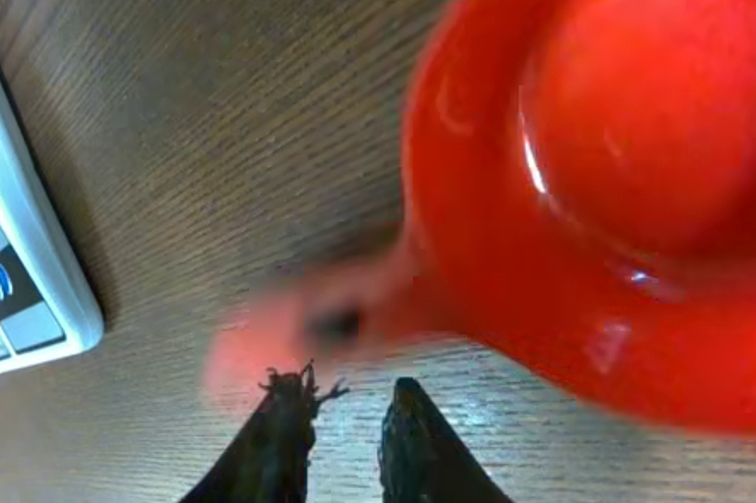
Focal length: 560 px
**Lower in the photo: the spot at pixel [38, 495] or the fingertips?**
The spot at pixel [38, 495].

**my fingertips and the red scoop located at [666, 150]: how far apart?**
64 mm.

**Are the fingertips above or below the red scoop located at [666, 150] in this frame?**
Below.

